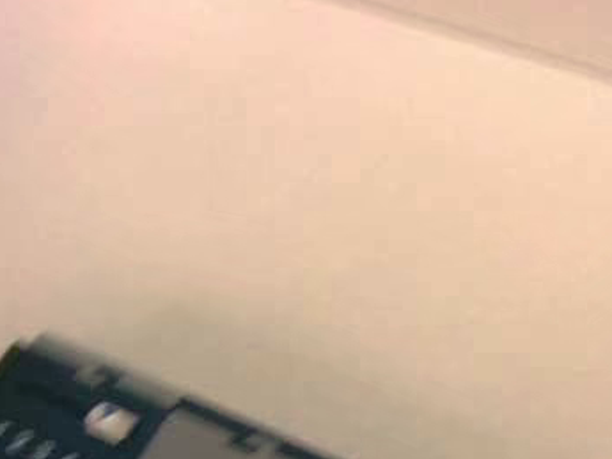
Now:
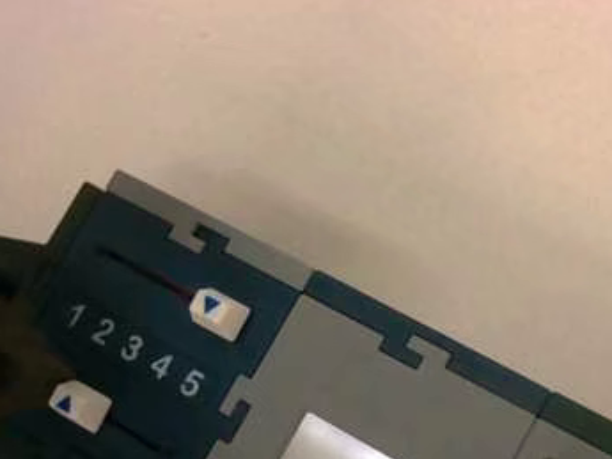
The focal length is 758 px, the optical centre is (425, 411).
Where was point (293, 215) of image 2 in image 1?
[173, 376]
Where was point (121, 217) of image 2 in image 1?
[39, 364]
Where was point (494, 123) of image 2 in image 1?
[325, 311]
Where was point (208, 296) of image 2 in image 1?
[104, 408]
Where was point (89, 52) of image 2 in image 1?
[19, 264]
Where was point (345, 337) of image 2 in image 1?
[204, 436]
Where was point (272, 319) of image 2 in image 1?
[149, 427]
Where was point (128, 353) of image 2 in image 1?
[40, 454]
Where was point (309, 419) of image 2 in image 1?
out of view
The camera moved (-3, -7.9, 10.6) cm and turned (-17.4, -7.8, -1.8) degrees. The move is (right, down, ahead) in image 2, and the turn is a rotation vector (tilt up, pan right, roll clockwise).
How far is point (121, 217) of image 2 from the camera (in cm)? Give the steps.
Same point in image 1: (39, 364)
Lens distortion: small
Without the rotation = (39, 364) rotated by (17.4, 7.8, 1.8) degrees = (146, 120)
Disparity in y = 120 - 217 = -97 px
Pixels from centre = 120 - 411 = -291 px
Depth = (focal length * move down - pixels from centre * move ahead) / disparity = (758 * (-7.9) - (-291) * 10.6) / (-97) = (-5988.2 - (-3084.6)) / (-97) = -2903.6 / (-97) = 29.9 cm
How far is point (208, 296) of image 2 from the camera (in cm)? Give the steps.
Same point in image 1: (104, 408)
Lens distortion: small
Without the rotation = (104, 408) rotated by (17.4, 7.8, 1.8) degrees = (212, 167)
Disparity in y = 167 - 296 = -129 px
Pixels from centre = 167 - 411 = -244 px
Depth = (focal length * move down - pixels from centre * move ahead) / disparity = (758 * (-7.9) - (-244) * 10.6) / (-129) = (-5988.2 - (-2586.4)) / (-129) = -3401.8 / (-129) = 26.4 cm
